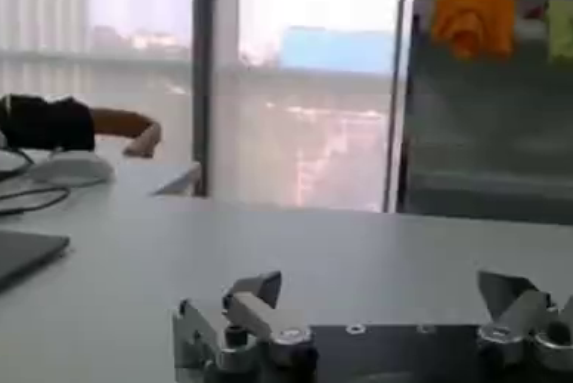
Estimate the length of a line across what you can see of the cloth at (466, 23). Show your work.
Actual size ~ 18.2 cm
Edge pixels: (433, 23), (514, 23)
Size in the image = 514 - 433 = 81 px
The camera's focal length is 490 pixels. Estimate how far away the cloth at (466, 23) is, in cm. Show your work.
Depth = focal length * actual size / size in the image = 490 * 18.2 / 81 = 110.1 cm
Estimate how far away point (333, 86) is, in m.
1.725
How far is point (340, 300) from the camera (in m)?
0.387
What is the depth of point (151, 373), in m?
0.286
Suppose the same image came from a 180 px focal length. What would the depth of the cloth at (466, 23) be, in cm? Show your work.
Depth = focal length * actual size / size in the image = 180 * 18.2 / 81 = 40.4 cm
